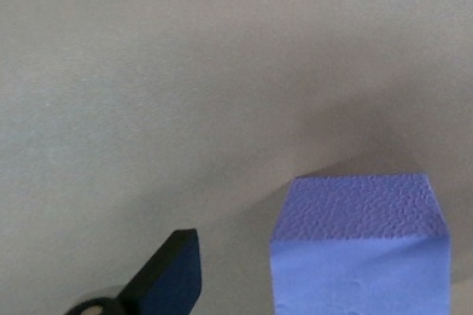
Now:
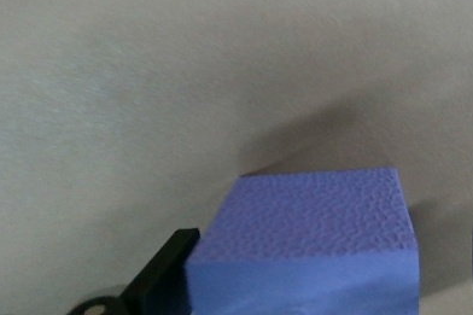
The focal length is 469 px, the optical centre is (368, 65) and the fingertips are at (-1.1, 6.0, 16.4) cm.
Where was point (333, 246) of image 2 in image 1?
[382, 232]
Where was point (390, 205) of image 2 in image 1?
[424, 203]
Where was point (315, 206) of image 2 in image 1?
[363, 202]
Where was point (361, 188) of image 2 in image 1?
[399, 189]
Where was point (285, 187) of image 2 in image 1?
[335, 187]
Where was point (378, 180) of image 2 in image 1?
[412, 183]
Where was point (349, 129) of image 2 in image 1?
[387, 140]
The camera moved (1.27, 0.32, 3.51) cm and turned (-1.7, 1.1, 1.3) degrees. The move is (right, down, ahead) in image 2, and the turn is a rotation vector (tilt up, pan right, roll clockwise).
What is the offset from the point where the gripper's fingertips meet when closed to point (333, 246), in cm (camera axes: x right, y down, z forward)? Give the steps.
In image 1: (382, 232)
Lens distortion: small
With the camera's turn undone = (382, 232) rotated by (1.7, -1.1, -1.3) degrees = (376, 216)
Shift in x = 376 − 333 = 43 px
Pixels from centre = 376 − 368 = 8 px
Depth = (focal length × move right − pixels from centre × move ahead) ÷ shift = (469 × 1.27 − 8 × 3.51) ÷ 43 = (595.63 − 28.08) ÷ 43 = 567.55 ÷ 43 = 13.2 cm
Right of the camera = (x − centre x) × depth ÷ focal length = (333 − 368) × 13.2 ÷ 469 = -1.0 cm
Down from the camera = (y − centre y) × depth ÷ focal length = (246 − 65) × 13.2 ÷ 469 = 5.1 cm
Offset = (right, down, depth) − fingertips = (-1.0, 5.1, 13.2) − (-1.1, 6.0, 16.4) = (0.1, -0.9, -3.2) cm
Between the fingers? maybe
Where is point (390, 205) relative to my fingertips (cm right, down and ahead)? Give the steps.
In image 1: (424, 203)
Lens distortion: small
With the camera's turn undone = (424, 203) rotated by (1.7, -1.1, -1.3) degrees = (417, 187)
Shift in x = 417 − 390 = 27 px
Pixels from centre = 417 − 368 = 49 px
Depth = (focal length × move right − pixels from centre × move ahead) ÷ shift = (469 × 1.27 − 49 × 3.51) ÷ 27 = (595.63 − 171.99) ÷ 27 = 423.64 ÷ 27 = 15.7 cm
Right of the camera = (x − centre x) × depth ÷ focal length = (390 − 368) × 15.7 ÷ 469 = 0.7 cm
Down from the camera = (y − centre y) × depth ÷ focal length = (205 − 65) × 15.7 ÷ 469 = 4.7 cm
Offset = (right, down, depth) − fingertips = (0.7, 4.7, 15.7) − (-1.1, 6.0, 16.4) = (1.8, -1.3, -0.7) cm
Between the fingers? maybe
